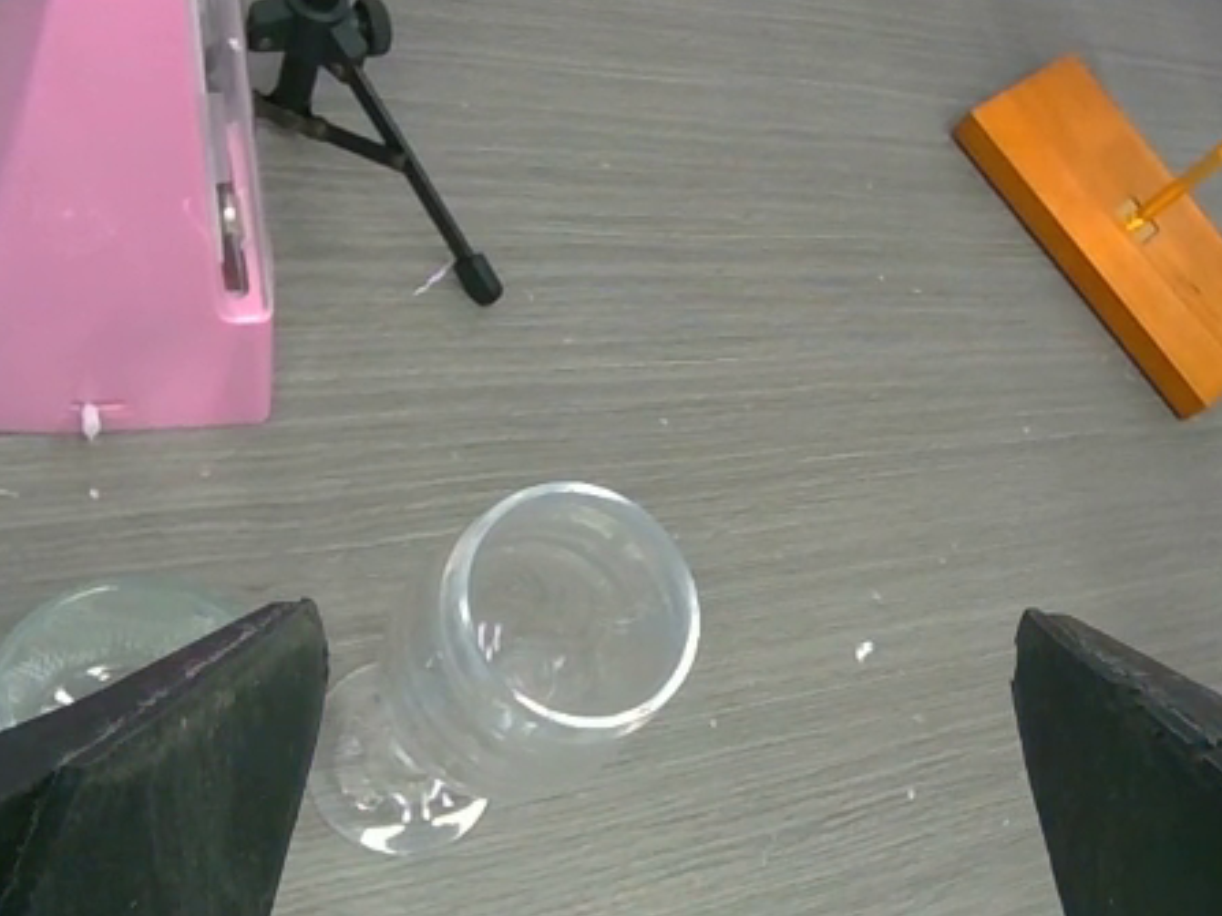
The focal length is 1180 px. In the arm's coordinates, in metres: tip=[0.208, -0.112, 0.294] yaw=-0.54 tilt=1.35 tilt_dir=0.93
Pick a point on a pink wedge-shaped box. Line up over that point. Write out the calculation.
Pink wedge-shaped box: pixel (94, 304)
Where the gripper would land: (302, 900)
Error right in the image: about -0.094 m
Error up in the image: about 0.156 m
Image right, in the arm's axes = (cos(yaw), sin(yaw)) = (cos(-0.54), sin(-0.54)) = (0.858, -0.514)
Image up, in the arm's axes = (-sin(yaw), cos(yaw)) = (0.514, 0.858)
Move = error right * image right + error up * image up = -0.094 * (0.858, -0.514) + 0.156 * (0.514, 0.858) = (0.000, 0.182) m
Target = tip + move = (0.208, -0.112) + (0.000, 0.182) = (0.208, 0.070) m
Distance to move = sqrt(0.000^2 + 0.182^2) = 0.182 m
Lined up to begin with (within 0.02 m)? 0.182 >= 0.02, so no
